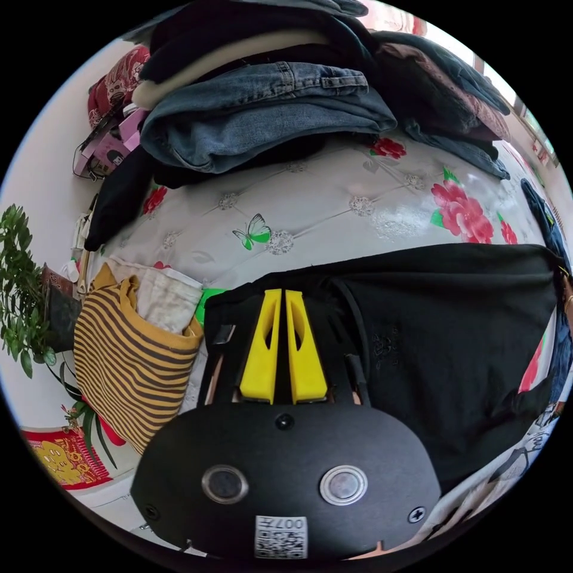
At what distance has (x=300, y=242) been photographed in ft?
0.683

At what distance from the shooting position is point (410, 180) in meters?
0.198

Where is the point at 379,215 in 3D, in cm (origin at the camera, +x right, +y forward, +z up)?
(12.6, 19.8, 10.4)

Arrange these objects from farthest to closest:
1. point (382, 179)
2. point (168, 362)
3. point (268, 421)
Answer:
point (382, 179)
point (168, 362)
point (268, 421)

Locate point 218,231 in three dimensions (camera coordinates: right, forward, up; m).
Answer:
(-0.107, 0.232, 0.090)

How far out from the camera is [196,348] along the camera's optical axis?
189mm

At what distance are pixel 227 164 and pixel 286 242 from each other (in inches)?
5.16

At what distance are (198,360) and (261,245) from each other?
180mm

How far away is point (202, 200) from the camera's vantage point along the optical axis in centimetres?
25.2

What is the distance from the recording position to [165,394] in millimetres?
167

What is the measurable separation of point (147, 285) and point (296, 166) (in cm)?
30.4

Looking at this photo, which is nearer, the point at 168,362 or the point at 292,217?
the point at 168,362

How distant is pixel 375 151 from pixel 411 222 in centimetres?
16.3

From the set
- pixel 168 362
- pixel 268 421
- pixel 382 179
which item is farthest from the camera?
pixel 382 179

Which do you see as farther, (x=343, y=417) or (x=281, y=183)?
(x=281, y=183)

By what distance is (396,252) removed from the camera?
0.182 meters

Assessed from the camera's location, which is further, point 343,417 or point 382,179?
point 382,179

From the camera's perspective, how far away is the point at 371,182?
20.8 cm

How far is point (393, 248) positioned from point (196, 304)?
27.0 centimetres

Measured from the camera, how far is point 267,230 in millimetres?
218

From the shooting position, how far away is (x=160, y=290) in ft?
0.610

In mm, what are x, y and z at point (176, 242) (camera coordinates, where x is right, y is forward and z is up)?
(-194, 244, 85)

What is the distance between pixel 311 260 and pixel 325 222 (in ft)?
0.189
